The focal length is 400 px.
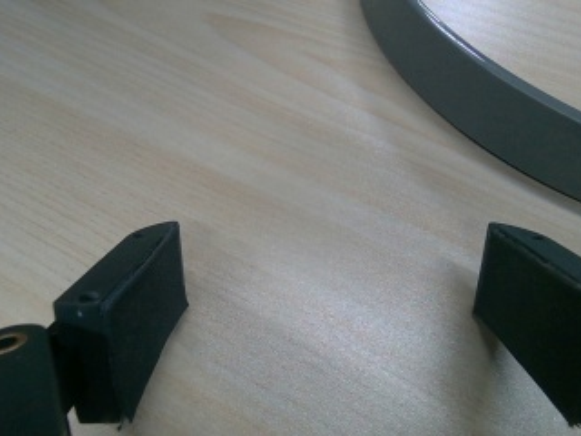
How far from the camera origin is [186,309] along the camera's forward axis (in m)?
0.104

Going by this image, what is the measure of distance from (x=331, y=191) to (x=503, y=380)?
68 millimetres

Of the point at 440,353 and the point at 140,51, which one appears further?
the point at 140,51

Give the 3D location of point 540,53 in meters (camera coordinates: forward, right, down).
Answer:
(0.150, 0.096, -0.063)

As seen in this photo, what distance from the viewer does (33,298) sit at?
0.349ft

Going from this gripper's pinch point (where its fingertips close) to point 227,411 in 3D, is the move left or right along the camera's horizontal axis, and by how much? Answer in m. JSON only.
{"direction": "left", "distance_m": 0.025}

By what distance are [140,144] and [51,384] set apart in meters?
0.095

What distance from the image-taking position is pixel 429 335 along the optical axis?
10.1 centimetres

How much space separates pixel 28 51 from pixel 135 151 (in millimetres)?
71

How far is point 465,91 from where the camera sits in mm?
122

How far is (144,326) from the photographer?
0.071 metres

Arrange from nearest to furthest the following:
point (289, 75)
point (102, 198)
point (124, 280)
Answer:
point (124, 280)
point (102, 198)
point (289, 75)

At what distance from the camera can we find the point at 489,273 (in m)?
0.084

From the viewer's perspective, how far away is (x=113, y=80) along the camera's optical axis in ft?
0.478

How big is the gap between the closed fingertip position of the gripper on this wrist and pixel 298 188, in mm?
20

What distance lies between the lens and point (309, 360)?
0.098 metres

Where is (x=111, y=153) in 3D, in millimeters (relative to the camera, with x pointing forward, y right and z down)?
(130, -59, -21)

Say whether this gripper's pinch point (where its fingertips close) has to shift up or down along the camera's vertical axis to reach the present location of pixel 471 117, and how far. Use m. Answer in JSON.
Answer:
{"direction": "up", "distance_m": 0.039}

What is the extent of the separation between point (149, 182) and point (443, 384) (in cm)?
10.0

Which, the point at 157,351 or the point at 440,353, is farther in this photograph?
the point at 440,353

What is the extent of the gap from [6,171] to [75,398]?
0.096 m

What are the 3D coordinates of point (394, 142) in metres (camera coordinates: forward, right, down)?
(0.131, 0.035, -0.025)

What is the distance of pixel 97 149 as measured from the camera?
0.130 meters

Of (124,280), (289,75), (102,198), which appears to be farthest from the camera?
(289,75)

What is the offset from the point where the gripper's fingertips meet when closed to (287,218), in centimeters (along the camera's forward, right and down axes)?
(0.5, -1.1, -0.6)

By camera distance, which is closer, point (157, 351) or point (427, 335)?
point (157, 351)

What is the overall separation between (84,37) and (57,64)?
0.67 inches
